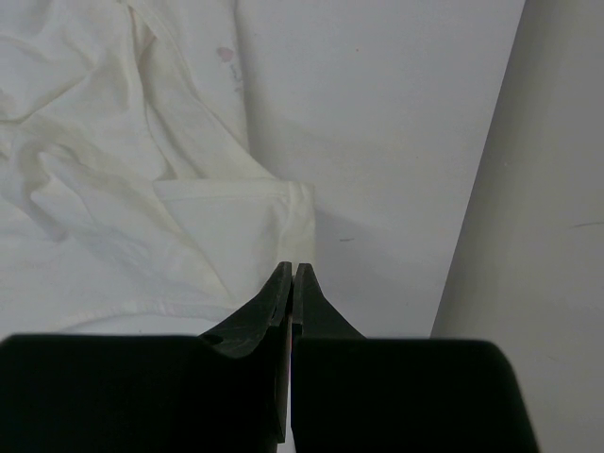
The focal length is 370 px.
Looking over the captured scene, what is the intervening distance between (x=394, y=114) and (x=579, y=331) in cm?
23.2

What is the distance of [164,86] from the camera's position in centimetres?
28.7

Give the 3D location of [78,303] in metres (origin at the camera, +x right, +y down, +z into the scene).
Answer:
(-0.177, 0.061, 0.280)

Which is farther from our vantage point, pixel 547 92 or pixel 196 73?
pixel 547 92

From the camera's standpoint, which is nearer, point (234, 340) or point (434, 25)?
point (234, 340)

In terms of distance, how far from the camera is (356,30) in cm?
34.1

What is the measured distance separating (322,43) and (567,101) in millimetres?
227

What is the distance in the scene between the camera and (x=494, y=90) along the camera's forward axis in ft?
1.231

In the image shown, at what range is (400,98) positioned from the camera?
352 millimetres

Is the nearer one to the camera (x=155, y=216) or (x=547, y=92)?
(x=155, y=216)

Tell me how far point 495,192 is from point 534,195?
0.147 feet

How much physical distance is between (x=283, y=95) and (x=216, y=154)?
8.4cm

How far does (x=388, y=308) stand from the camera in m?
0.354

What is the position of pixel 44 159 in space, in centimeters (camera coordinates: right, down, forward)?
(-19.2, -4.7, 26.4)

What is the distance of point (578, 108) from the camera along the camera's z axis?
1.042ft

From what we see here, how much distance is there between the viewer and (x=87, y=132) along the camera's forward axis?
27.5cm

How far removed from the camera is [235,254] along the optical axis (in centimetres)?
26.6
